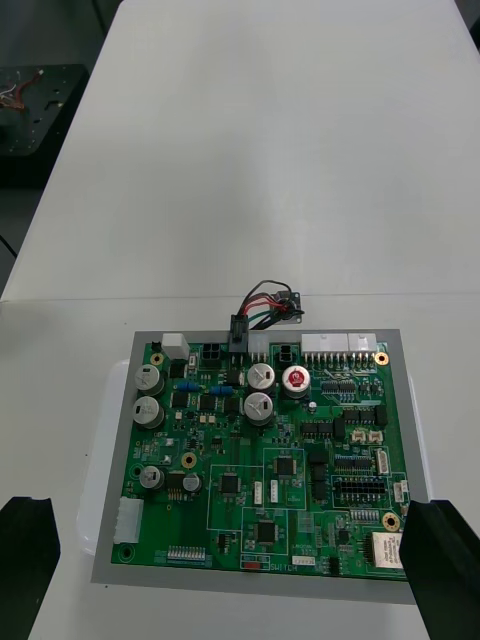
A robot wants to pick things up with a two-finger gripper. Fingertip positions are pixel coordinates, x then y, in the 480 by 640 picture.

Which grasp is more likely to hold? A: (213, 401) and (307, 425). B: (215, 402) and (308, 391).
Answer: A

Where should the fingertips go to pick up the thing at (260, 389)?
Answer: [[257, 445], [265, 353]]

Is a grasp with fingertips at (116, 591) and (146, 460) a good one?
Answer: No

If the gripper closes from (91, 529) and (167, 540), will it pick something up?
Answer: Yes

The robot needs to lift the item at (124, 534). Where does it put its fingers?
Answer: [[104, 520], [159, 521]]

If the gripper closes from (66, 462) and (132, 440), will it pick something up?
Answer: No

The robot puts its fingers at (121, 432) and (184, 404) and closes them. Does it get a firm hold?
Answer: Yes

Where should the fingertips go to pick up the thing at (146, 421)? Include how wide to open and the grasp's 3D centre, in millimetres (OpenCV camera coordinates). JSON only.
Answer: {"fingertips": [[126, 413], [178, 414]], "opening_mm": 36, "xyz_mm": [-55, 63, 265]}

